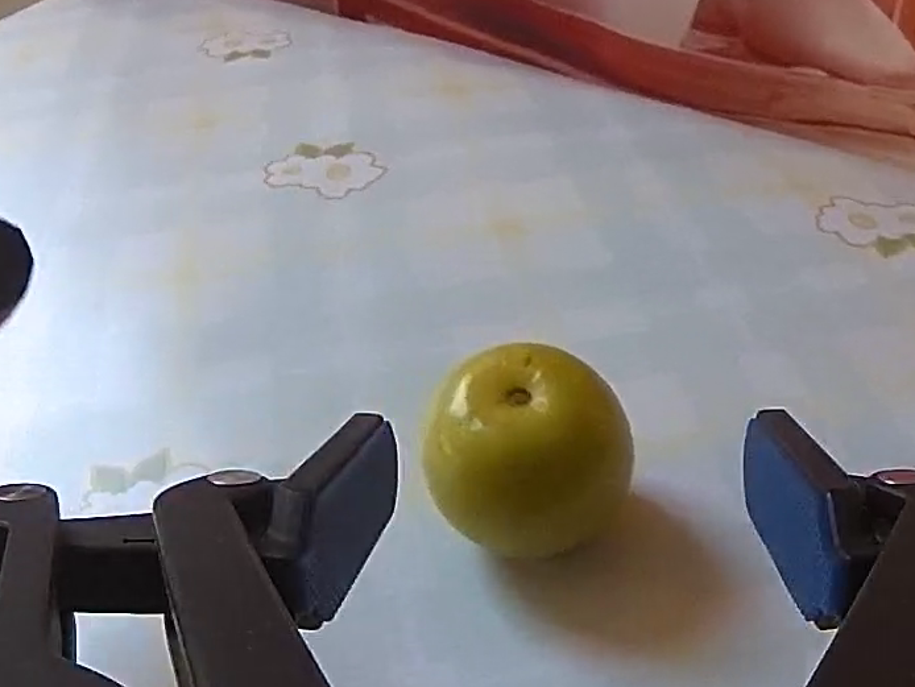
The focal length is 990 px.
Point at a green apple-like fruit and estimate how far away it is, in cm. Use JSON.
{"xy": [524, 447], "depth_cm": 19.9}
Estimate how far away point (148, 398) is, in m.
0.259
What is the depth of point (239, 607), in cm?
7.1
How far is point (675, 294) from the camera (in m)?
0.299
